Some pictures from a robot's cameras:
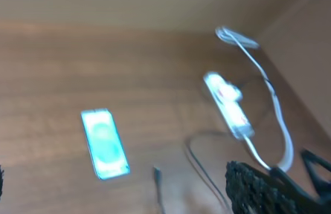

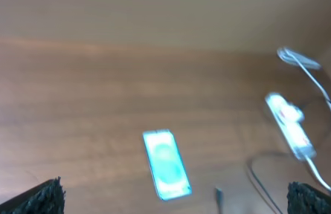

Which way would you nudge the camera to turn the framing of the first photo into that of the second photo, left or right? left
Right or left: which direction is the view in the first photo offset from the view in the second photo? right
